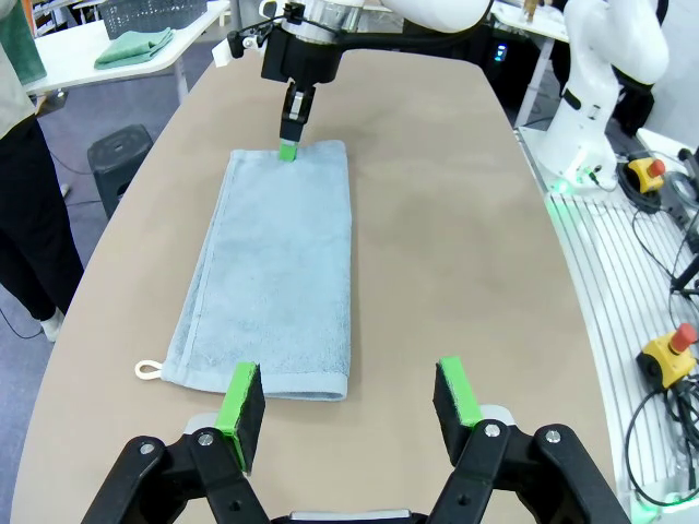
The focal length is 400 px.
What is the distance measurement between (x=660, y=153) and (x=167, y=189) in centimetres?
122.2

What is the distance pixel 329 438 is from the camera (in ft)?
1.056

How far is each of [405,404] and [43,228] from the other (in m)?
0.932

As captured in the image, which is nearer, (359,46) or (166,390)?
(166,390)

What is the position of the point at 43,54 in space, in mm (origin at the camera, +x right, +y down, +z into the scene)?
(-1060, -749, 924)

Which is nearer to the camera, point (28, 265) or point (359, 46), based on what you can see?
point (359, 46)

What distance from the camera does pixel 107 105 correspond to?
233.9 centimetres

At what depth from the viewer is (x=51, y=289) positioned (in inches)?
36.06

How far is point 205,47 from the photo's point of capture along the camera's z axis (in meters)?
2.891

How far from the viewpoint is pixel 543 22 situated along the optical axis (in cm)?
130.7

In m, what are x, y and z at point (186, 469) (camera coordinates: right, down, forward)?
(-0.042, 0.052, 0.089)

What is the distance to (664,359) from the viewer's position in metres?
0.463

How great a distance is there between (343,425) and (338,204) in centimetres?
26.9

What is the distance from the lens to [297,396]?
0.342 meters

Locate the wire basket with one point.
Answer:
[154, 12]

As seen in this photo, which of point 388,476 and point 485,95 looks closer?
point 388,476

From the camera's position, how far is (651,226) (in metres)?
0.727

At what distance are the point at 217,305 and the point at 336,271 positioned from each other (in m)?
0.132
